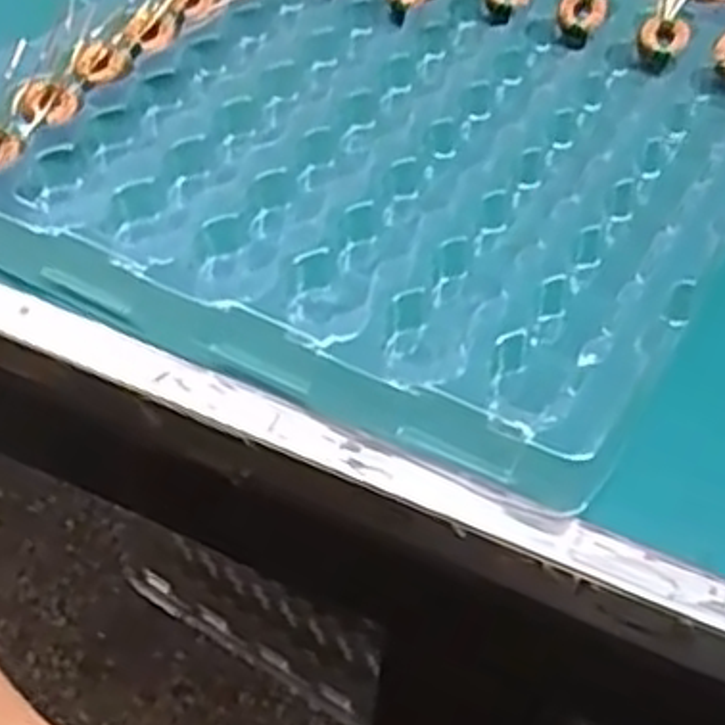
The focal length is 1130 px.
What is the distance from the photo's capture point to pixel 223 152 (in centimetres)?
44.1

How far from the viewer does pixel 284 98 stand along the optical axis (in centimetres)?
46.9

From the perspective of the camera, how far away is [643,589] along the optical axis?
314mm

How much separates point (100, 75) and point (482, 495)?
0.246 meters

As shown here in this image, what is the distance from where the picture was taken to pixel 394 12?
1.693ft

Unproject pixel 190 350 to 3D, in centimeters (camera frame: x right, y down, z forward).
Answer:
(-5.6, -0.4, 37.2)

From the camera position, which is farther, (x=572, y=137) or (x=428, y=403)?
(x=572, y=137)

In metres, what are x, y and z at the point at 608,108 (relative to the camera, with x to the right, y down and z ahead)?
(0.101, -0.104, 0.469)

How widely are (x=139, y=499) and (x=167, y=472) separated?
27mm

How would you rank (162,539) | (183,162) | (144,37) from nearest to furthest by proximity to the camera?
(183,162), (144,37), (162,539)

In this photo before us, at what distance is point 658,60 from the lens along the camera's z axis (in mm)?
496

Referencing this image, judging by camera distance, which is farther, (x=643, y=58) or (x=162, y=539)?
(x=162, y=539)

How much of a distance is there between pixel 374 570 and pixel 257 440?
56 mm

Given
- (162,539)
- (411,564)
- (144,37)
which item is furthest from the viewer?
(162,539)

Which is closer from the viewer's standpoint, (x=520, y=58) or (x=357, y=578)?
(x=357, y=578)

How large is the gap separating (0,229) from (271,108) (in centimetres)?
12.3

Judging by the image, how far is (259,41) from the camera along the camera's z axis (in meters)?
0.501

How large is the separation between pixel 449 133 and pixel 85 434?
18.0 centimetres

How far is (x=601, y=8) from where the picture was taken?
0.503 meters

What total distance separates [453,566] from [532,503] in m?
0.032

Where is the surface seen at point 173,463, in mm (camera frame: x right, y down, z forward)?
(-61, 33, 367)

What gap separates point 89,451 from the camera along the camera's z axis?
1.275 ft

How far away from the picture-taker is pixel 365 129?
17.94 inches
